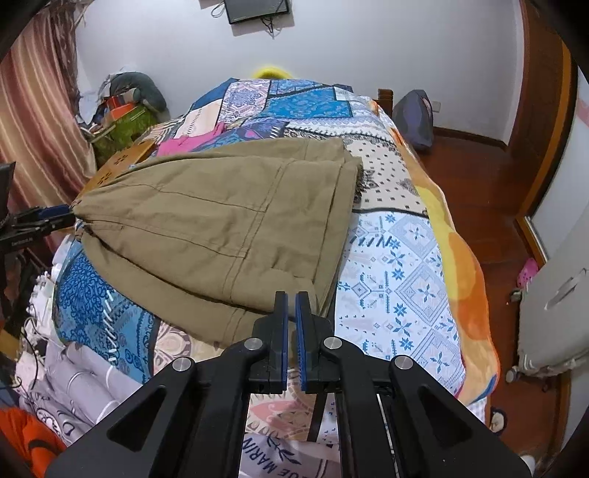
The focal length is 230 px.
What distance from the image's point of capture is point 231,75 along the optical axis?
1.277 meters

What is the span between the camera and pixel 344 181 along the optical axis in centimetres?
24.3

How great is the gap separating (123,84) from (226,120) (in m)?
1.430

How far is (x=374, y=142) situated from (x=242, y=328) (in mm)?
382

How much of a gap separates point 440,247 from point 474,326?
105 millimetres

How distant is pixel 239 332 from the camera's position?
0.489 ft

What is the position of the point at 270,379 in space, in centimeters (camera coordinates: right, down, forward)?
(-0.6, 4.4, 6.5)

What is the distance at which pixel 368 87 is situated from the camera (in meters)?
1.263

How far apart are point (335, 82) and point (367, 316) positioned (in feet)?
5.371

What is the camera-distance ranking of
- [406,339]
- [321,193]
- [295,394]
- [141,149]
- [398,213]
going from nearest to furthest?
[295,394] < [406,339] < [321,193] < [398,213] < [141,149]

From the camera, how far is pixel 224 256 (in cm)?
18.0

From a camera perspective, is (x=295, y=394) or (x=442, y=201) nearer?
(x=295, y=394)

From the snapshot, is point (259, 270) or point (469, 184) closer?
point (259, 270)

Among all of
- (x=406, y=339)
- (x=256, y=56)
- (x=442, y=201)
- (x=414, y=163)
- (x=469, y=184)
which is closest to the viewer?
(x=406, y=339)

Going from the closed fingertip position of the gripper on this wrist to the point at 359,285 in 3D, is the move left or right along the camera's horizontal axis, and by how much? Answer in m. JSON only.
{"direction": "right", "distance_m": 0.067}

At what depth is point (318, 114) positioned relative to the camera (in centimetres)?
48.8

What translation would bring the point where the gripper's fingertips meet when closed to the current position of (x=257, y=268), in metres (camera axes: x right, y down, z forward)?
(-0.024, -0.018, 0.047)

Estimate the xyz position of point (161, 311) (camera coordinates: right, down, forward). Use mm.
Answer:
(-102, 54, 157)

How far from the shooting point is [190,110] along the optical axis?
0.775 m

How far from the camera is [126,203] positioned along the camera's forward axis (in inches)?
8.08

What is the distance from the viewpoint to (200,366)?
0.068 metres

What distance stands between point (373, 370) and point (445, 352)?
0.139 meters

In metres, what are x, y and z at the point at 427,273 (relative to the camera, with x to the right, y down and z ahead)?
(0.145, 0.030, 0.203)

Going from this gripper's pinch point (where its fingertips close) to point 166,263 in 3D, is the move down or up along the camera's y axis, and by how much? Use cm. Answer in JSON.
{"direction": "up", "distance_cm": 2.0}

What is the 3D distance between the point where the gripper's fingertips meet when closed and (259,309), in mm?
37

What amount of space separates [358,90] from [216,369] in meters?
1.756

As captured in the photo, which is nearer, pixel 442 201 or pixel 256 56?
pixel 442 201
